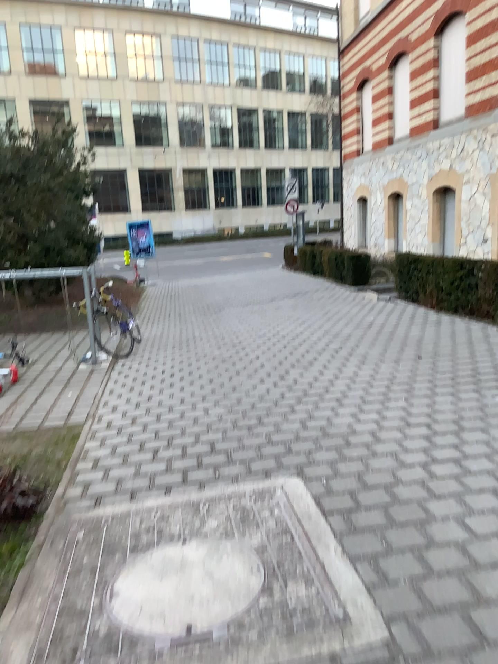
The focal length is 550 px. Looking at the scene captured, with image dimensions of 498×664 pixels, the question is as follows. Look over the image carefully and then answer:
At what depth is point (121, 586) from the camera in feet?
7.61

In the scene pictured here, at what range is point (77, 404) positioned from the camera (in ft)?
16.0

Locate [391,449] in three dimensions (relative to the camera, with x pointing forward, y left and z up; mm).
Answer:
(3486, -909, -784)

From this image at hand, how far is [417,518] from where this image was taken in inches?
104

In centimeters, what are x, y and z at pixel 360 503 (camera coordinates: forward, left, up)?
(285, -58, -92)

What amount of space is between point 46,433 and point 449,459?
2873mm

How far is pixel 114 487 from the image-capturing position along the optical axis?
3.29 metres

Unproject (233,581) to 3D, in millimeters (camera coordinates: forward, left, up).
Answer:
(2293, 60, -1066)

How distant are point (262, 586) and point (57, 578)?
91 centimetres

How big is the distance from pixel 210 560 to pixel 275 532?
1.16 ft

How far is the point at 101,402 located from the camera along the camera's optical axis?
4949 mm

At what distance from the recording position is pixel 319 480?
315cm

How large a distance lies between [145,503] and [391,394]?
89.7 inches

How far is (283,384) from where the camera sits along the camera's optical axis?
4.98m

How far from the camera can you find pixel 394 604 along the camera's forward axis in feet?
6.80

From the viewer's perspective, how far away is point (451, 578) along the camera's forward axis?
7.21 feet

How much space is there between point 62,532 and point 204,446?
120cm
